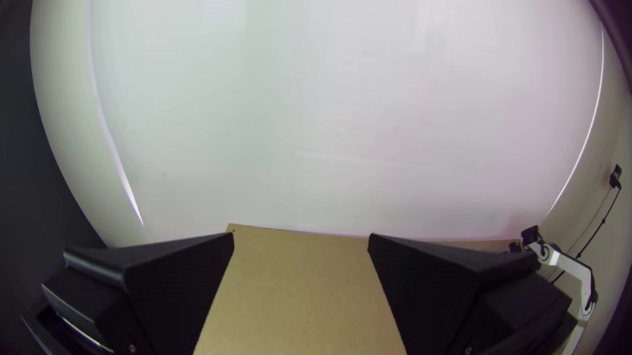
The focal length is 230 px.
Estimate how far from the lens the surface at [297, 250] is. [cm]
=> Around 61 cm.
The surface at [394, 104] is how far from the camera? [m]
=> The surface at [394, 104] sits about 0.42 m away.
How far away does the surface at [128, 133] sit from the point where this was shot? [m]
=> Roughly 0.50 m from the viewpoint.
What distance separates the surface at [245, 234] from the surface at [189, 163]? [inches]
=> Looks like 10 in.
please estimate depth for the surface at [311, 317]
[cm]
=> Maybe 45 cm.
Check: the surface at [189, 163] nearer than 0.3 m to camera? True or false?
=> False.
